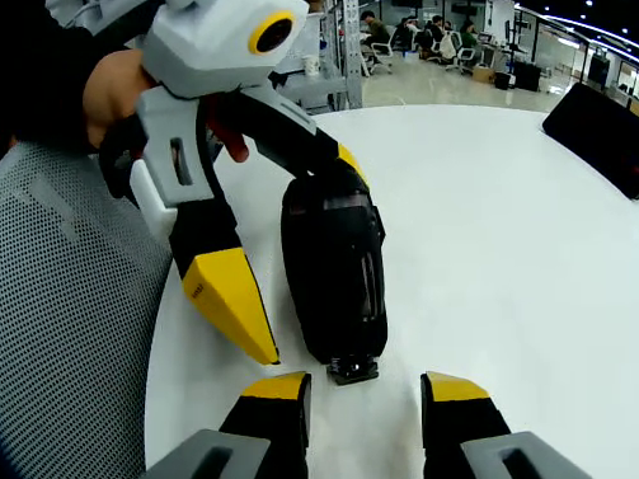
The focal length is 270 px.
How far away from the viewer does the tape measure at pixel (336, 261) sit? 114 mm
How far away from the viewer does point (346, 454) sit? 107 mm
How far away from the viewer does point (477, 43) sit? 3071 mm
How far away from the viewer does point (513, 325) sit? 136 mm
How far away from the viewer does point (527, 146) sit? 295 mm
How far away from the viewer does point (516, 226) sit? 194 mm
